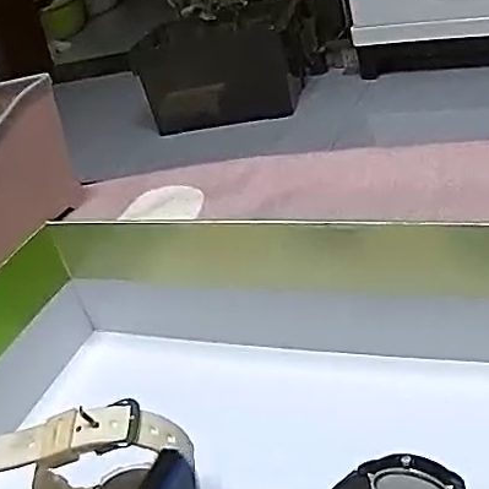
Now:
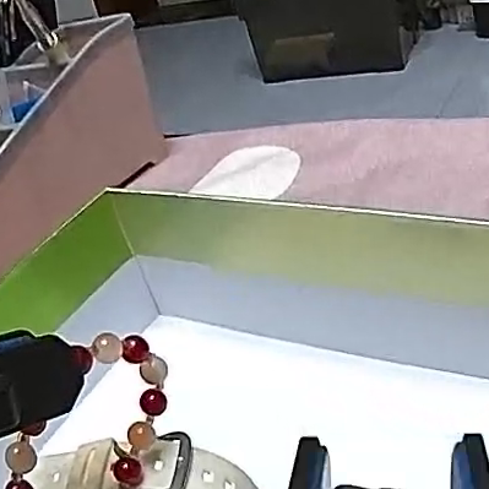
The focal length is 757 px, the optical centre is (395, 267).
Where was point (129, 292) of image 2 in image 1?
[66, 314]
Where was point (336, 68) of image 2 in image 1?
[227, 116]
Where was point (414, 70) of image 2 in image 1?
[303, 114]
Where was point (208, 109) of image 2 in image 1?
[113, 159]
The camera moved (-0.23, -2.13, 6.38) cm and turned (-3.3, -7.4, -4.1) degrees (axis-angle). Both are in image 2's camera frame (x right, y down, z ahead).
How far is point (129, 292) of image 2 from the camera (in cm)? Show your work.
Match in image 1: (66, 314)
Lens distortion: too large to triangulate
Depth ≈ 32.8 cm
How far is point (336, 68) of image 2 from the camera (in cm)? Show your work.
Match in image 1: (227, 116)
Lens distortion: too large to triangulate
Depth ≈ 174.4 cm
